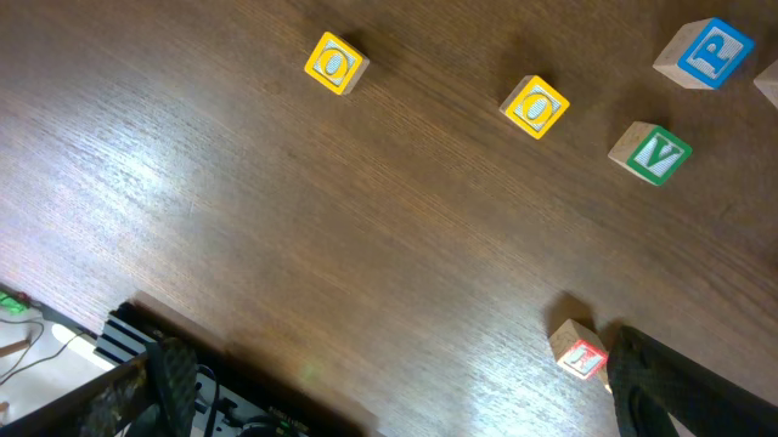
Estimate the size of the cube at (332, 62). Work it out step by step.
Actual span ≈ 3.4 cm
Edges: (314, 50), (357, 79)
Span in pixels = √((357 − 314)² + (79 − 50)²) = 52 px
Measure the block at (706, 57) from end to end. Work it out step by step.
Actual span ≈ 4.0 cm
Edges: (677, 34), (729, 75)
Span in pixels = √((729 − 677)² + (75 − 34)²) = 66 px
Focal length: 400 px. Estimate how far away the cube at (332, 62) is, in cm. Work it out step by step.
Depth = focal length × actual span / span in pixels = 400 × 3.4 / 52 = 26.2 cm
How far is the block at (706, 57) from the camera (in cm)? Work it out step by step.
Depth = focal length × actual span / span in pixels = 400 × 4.0 / 66 = 24.2 cm
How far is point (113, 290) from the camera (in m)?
0.392
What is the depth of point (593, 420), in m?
0.366
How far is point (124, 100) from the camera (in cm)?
32.6
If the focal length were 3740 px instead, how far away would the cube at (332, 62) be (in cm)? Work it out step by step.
Depth = focal length × actual span / span in pixels = 3740 × 3.4 / 52 = 244.5 cm
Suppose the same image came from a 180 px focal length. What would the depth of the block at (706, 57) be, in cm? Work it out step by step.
Depth = focal length × actual span / span in pixels = 180 × 4.0 / 66 = 10.9 cm
